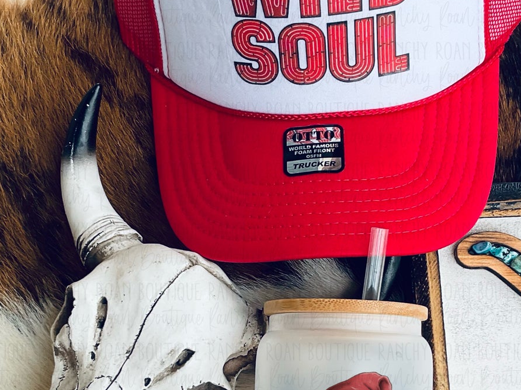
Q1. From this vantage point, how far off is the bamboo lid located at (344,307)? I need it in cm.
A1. It's about 40.0 cm away.

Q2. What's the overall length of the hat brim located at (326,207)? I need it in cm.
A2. It comes to about 16.9 cm.

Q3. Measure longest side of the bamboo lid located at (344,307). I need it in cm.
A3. Somewhere around 7.4 cm.

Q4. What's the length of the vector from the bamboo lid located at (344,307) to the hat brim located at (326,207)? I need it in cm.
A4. roughly 6.4 cm

